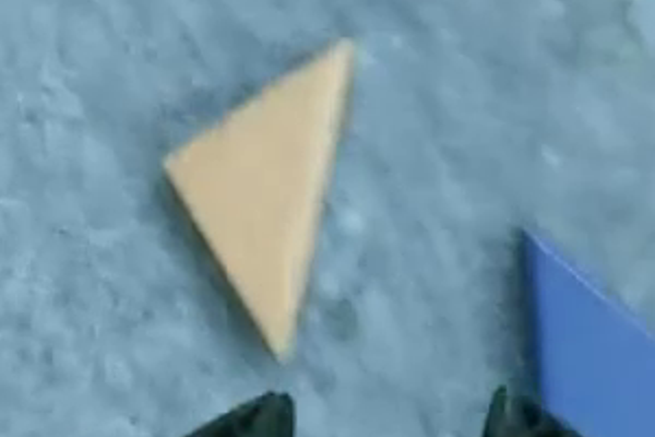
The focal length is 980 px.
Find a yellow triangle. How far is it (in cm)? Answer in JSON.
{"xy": [252, 178], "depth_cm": 15.1}
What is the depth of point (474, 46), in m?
0.150
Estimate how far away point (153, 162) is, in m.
0.157
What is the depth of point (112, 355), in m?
0.161
